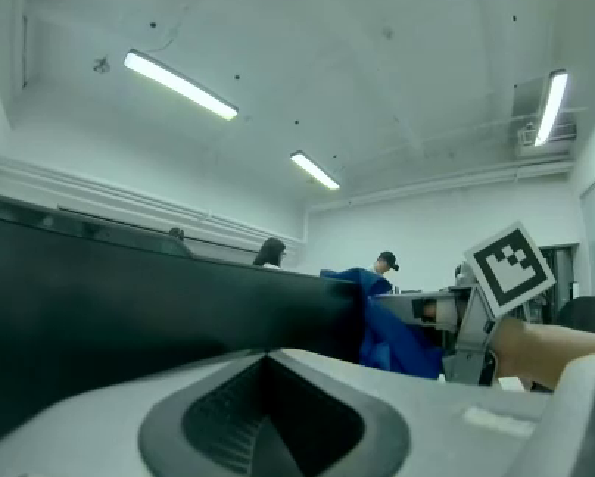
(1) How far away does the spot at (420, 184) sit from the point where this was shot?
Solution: 3.54 m
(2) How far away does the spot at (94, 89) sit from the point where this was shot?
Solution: 1.78 m
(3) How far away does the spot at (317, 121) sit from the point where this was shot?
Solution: 2.95 m
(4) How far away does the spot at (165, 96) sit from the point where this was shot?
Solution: 2.21 m
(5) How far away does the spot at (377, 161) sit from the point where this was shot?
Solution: 3.74 m
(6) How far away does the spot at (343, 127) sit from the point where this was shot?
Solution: 3.05 m
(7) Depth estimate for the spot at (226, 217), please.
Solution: 3.14 m
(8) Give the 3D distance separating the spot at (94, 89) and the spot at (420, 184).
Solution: 5.00 m
